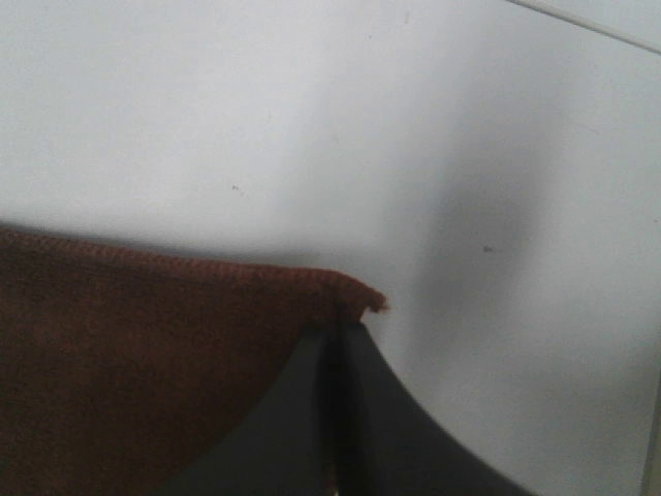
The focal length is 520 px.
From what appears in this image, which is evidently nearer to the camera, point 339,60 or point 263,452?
point 263,452

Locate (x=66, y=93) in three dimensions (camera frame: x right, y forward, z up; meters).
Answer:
(-0.077, 0.151, 0.040)

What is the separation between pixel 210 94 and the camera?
15.7 cm

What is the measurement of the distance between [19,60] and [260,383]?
11.5 centimetres

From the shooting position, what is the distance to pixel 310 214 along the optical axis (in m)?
0.160

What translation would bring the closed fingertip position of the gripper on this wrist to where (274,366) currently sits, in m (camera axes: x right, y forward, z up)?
(-0.016, 0.026, -0.007)

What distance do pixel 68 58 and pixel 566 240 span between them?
6.47 inches

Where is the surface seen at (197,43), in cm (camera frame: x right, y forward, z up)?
(-4.0, 15.7, 5.6)

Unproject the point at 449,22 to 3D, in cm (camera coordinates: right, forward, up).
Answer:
(3.8, 16.8, 6.7)

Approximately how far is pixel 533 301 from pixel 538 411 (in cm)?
3.6

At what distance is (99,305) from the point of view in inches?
5.64

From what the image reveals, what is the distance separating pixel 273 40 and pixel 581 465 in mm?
170

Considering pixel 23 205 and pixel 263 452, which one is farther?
pixel 23 205

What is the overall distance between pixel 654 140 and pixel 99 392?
0.191 meters

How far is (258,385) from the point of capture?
0.146 metres

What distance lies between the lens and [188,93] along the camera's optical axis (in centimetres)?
15.6

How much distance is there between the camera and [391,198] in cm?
16.4

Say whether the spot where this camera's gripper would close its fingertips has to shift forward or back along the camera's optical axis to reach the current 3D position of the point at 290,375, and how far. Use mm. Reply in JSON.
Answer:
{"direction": "back", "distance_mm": 29}

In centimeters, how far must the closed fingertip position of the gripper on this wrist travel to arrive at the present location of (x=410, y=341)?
5.0

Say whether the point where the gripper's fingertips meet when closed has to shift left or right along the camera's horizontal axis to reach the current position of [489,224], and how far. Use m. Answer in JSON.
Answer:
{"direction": "right", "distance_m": 0.051}

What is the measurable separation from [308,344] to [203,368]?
0.174ft

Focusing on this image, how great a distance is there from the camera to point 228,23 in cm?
15.8

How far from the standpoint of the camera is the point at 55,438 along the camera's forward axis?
138 mm

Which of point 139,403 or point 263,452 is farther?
point 139,403

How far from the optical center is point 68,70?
15.1 cm
